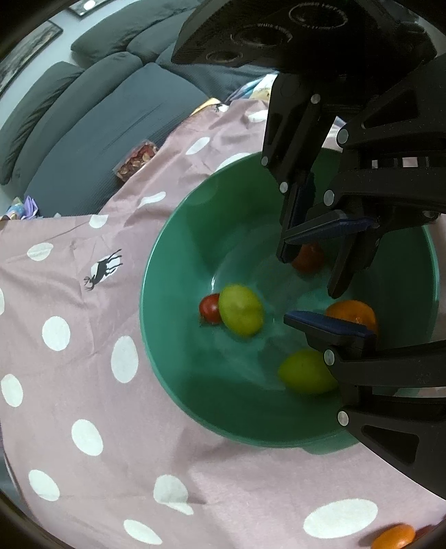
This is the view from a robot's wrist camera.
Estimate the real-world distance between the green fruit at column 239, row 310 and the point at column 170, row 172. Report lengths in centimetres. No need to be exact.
around 41 cm
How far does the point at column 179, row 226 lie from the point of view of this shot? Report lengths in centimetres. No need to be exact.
around 18 cm
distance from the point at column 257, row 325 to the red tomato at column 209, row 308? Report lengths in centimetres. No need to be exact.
around 5 cm
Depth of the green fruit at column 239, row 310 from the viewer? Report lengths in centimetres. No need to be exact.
around 17 cm
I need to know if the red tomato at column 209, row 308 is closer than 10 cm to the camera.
no
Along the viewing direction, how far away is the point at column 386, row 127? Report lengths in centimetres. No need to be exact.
around 4 cm
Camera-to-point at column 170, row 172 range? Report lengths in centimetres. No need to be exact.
around 44 cm
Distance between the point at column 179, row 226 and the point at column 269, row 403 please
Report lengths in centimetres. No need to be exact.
around 16 cm
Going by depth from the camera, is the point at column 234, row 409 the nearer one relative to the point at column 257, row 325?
yes
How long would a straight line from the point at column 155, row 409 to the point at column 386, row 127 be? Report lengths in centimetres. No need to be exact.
around 30 cm
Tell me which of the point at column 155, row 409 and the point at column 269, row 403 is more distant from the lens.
the point at column 155, row 409
